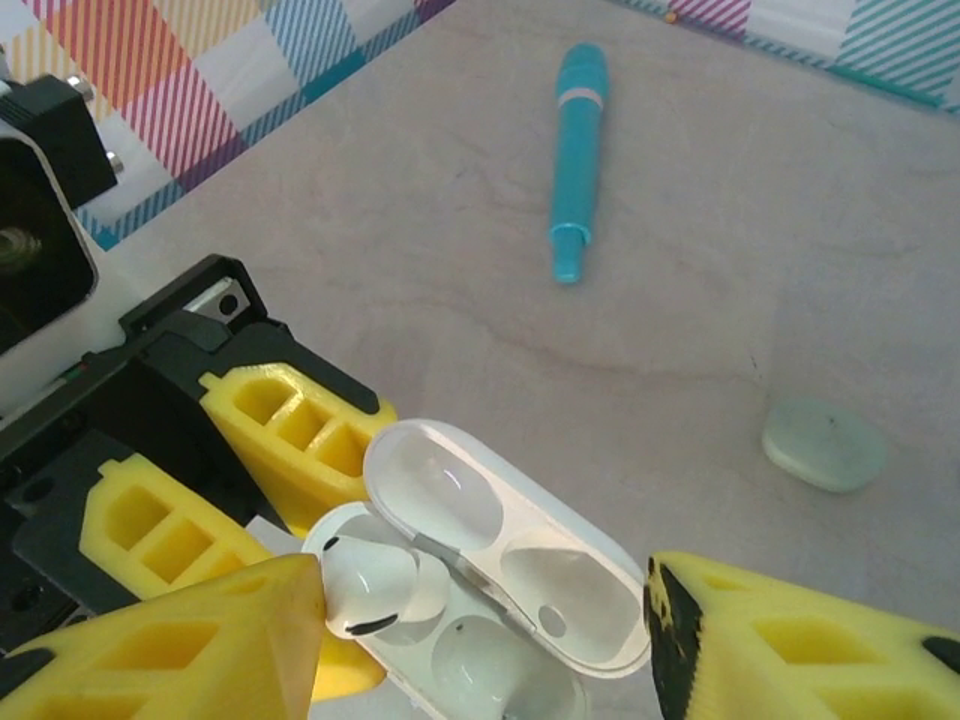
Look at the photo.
How should I move — left/right, up/down — so the gripper aims at the white earbud? Use cm. Reply in plain English.
Aligning the claw with the white earbud in the gripper frame takes 1.7 centimetres left and 0.4 centimetres down.

Relative to the gripper's current aim, how far over and up or down is the charging case at <545, 606>? Use cm. Reply in plain English.
The gripper is lined up with the charging case at <545, 606> once it moves 1.1 centimetres right and 1.0 centimetres down.

